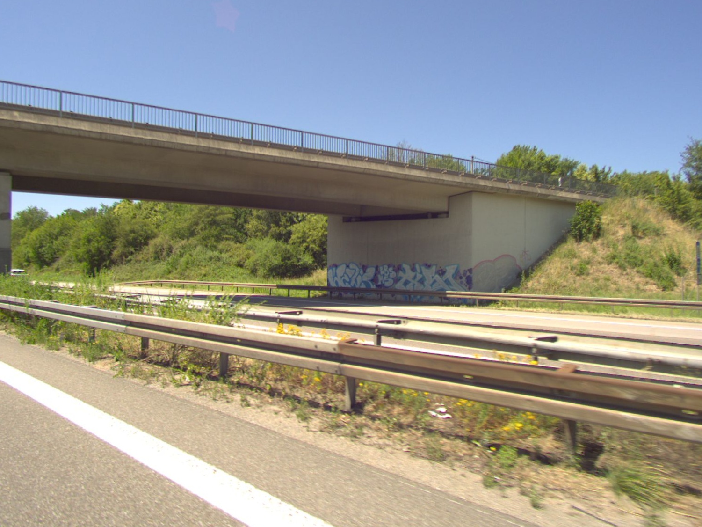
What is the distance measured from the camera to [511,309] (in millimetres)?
24944

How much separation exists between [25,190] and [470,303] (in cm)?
2439

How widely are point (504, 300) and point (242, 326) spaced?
1468 centimetres

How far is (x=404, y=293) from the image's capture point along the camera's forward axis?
86.5 feet

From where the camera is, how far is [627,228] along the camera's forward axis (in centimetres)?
2929

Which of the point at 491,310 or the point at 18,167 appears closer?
the point at 18,167

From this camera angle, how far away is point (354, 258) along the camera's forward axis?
1291 inches

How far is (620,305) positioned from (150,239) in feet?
177

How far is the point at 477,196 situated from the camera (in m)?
27.6

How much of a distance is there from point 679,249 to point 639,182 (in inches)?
1728

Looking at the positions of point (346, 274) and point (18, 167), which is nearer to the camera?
point (18, 167)

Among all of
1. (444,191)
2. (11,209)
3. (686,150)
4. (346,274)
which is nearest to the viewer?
(11,209)

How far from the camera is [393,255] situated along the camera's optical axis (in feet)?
101

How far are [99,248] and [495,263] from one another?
171 feet

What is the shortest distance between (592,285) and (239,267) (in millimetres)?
34764

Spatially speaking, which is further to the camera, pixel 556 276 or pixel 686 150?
pixel 686 150

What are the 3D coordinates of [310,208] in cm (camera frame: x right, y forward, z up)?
(-273, 3104, 353)

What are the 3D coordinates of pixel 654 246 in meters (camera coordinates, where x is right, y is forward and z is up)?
(17.17, 27.44, 0.93)

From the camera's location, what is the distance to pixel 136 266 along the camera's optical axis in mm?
55608

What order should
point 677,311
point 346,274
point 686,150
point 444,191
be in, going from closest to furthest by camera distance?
point 677,311 < point 444,191 < point 346,274 < point 686,150

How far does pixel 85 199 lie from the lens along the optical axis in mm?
24800

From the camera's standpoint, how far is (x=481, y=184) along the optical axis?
26.5 m

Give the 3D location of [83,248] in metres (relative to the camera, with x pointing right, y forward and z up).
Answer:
(-36.42, 61.50, 2.00)
